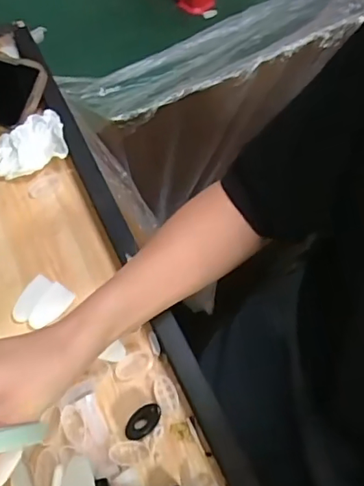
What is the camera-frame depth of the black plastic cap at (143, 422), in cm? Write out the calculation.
Edges: (159, 406), (127, 438)
Actual size across the line of sight ≈ 3.6 cm
Size in the image = √((159 − 127)² + (438 − 406)²) = 45 px
Focal length ≈ 520 px
Distance from the camera = focal length × actual size ÷ size in the image = 520 × 3.6 ÷ 45 = 41.6 cm
